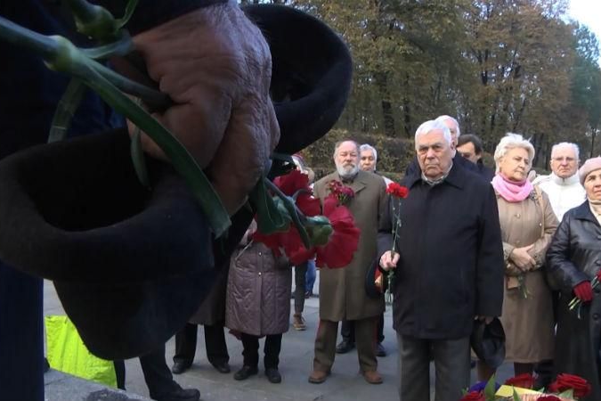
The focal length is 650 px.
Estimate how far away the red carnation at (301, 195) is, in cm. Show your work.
Edges: (282, 174), (321, 214)
Actual size: about 9.8 cm
Size in the image = sqrt((321 - 282)^2 + (214 - 174)^2) = 56 px
Depth = focal length * actual size / size in the image = 650 * 9.8 / 56 = 113.8 cm
